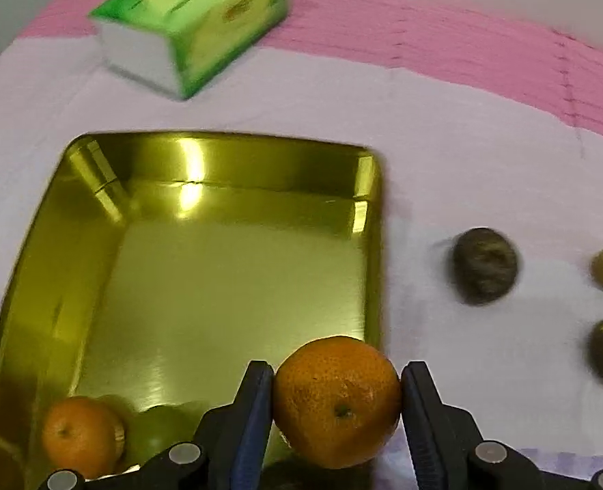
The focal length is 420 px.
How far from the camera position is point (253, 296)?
21.6 cm

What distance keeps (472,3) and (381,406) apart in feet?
1.327

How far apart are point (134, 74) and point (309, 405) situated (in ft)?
0.952

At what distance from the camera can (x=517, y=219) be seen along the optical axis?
23.7 cm

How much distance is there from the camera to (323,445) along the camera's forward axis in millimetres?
102

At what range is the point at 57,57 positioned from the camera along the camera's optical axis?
1.066 ft

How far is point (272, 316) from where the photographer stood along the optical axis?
211 mm

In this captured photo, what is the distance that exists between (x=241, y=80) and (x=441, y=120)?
0.147 m

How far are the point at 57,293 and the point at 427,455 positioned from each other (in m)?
0.210

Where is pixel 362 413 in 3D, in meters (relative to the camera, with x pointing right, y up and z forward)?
(0.015, -0.043, 0.102)

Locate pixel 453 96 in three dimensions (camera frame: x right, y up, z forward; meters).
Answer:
(0.110, 0.111, 0.284)

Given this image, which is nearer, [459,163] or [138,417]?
[138,417]

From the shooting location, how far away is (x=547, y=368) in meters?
0.195

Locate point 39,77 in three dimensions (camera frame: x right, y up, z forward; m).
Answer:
(-0.245, 0.156, 0.314)

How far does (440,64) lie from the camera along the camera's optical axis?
301 millimetres

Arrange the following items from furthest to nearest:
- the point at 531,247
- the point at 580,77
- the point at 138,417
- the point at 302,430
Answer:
the point at 580,77, the point at 531,247, the point at 138,417, the point at 302,430

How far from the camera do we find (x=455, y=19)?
332mm

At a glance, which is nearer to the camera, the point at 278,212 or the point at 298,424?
the point at 298,424

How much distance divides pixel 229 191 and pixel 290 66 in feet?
0.403

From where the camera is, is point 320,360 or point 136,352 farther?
point 136,352

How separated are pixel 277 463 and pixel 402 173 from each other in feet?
0.588

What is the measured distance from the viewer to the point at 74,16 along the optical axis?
1.178ft

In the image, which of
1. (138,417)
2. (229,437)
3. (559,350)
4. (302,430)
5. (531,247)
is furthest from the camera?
(531,247)
